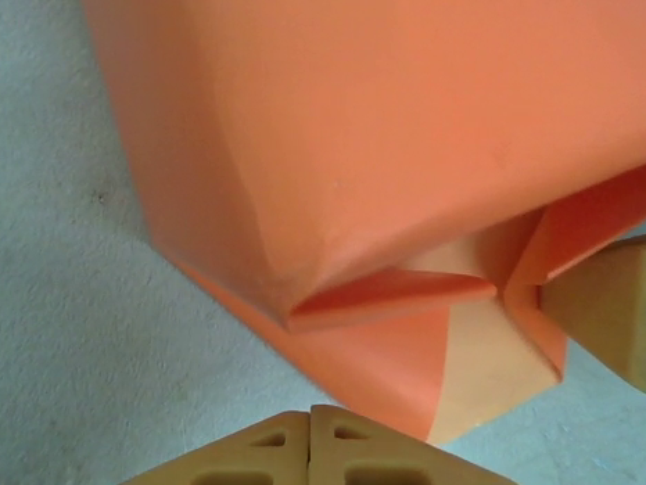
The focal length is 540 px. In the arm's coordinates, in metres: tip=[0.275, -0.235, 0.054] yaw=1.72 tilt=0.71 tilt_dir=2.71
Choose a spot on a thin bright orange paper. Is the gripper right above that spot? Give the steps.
Thin bright orange paper: pixel (394, 112)
Where the gripper would land: (239, 397)
Error right in the image ≈ -0.007 m (measured parallel to the ground, though from here the point appears right of the landing spot)
Error up in the image ≈ 0.045 m
Image right, in the arm's axes = (cos(yaw), sin(yaw)) = (cos(1.72), sin(1.72)) = (-0.149, 0.989)
Image up, in the arm's axes = (-sin(yaw), cos(yaw)) = (-0.989, -0.149)
Move = error right * image right + error up * image up = -0.007 * (-0.149, 0.989) + 0.045 * (-0.989, -0.149) = (-0.043, -0.014) m
Target = tip + move = (0.275, -0.235) + (-0.043, -0.014) = (0.232, -0.249) m
Distance to move = sqrt((-0.043)^2 + (-0.014)^2) = 0.045 m
Lined up (within 0.02 m)? 0.045 >= 0.02, so no
